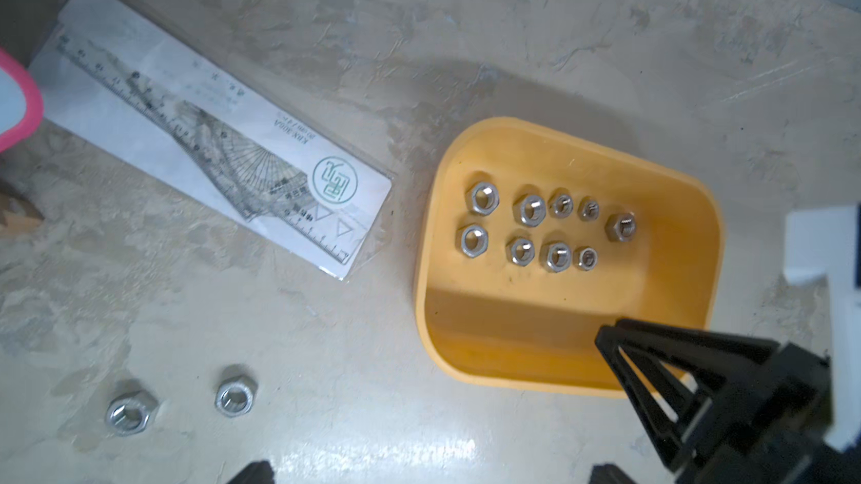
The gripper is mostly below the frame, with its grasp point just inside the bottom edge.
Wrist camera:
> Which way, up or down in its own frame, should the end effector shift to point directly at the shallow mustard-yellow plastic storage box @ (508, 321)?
Down
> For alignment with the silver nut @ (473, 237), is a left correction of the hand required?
No
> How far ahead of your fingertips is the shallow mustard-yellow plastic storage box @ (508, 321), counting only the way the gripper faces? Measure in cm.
Roughly 19.1 centimeters
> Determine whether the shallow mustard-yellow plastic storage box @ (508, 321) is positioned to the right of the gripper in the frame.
Yes
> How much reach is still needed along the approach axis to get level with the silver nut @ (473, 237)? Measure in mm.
Roughly 208 millimeters
